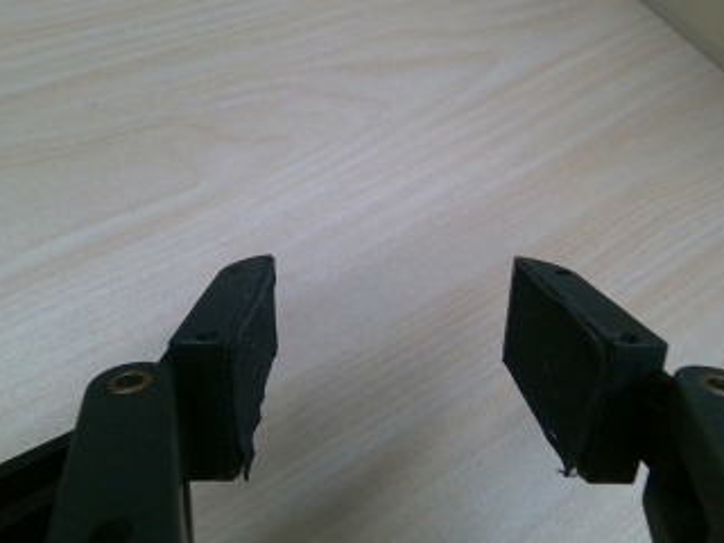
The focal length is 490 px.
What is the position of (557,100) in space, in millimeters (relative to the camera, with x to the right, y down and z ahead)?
(74, -65, 188)

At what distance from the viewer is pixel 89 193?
0.464 feet

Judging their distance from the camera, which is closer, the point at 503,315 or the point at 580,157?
the point at 503,315

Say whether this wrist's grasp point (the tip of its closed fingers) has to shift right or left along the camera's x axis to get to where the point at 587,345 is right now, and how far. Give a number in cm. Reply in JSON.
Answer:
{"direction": "right", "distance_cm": 2.8}

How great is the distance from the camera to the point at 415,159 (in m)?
0.164

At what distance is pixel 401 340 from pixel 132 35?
0.481 ft

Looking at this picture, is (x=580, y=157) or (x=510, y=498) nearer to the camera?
(x=510, y=498)

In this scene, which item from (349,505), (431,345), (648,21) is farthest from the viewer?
(648,21)

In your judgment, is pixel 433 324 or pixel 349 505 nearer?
pixel 349 505

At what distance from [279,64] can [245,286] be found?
0.118 meters

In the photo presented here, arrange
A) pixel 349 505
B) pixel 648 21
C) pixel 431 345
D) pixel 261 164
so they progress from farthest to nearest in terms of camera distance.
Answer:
pixel 648 21
pixel 261 164
pixel 431 345
pixel 349 505

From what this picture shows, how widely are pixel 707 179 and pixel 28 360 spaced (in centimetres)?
22.1

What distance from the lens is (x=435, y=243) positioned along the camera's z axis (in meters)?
0.149

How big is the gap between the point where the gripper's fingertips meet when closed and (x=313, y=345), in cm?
2.7

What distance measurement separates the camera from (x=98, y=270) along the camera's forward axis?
0.131m

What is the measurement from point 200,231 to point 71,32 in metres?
0.099

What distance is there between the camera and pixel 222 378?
72mm

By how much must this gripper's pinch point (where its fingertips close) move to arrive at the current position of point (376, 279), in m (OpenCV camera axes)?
(-0.003, -0.005, 0.027)

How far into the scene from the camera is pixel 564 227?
158mm

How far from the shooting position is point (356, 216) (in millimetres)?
150

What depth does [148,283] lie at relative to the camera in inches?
5.15

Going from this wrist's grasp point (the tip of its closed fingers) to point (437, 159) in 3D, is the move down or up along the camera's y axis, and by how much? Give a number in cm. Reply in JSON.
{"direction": "up", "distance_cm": 4.5}

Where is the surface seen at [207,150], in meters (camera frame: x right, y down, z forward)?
(-0.049, -0.038, 0.154)

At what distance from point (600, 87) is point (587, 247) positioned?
0.080m

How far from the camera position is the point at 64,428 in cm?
11.2

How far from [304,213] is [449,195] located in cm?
4.7

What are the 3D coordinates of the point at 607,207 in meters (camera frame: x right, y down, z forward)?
(0.082, -0.022, 0.165)
